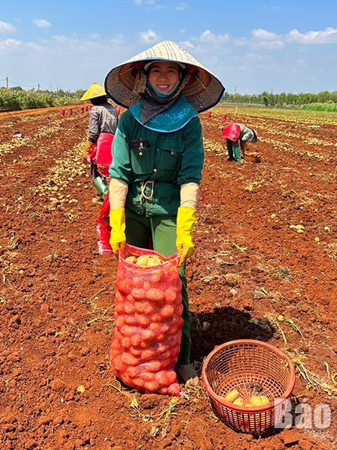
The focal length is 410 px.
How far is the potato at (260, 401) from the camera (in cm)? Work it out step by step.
Edge pixels: (249, 401), (269, 400)
Real span ≈ 12.2 cm
Span in the image = √((269 - 249)² + (401 - 400)²) = 20 px
Depth = focal length × real span / span in the image = 410 × 12.2 / 20 = 250.1 cm
